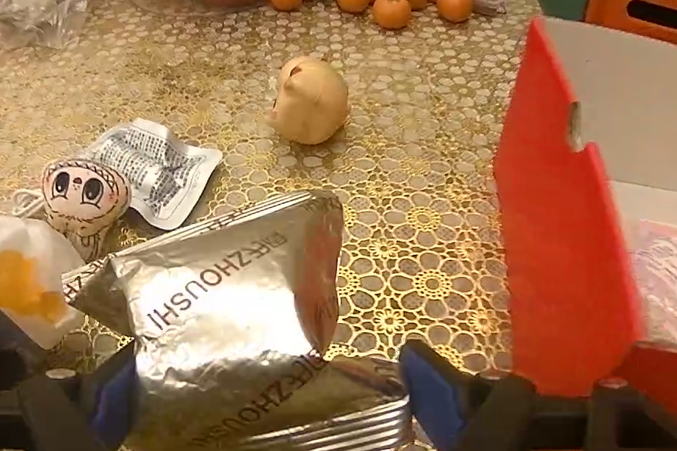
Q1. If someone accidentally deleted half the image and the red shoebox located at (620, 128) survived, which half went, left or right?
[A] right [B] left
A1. B

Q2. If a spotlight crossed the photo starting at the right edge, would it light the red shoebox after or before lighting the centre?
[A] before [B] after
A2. A

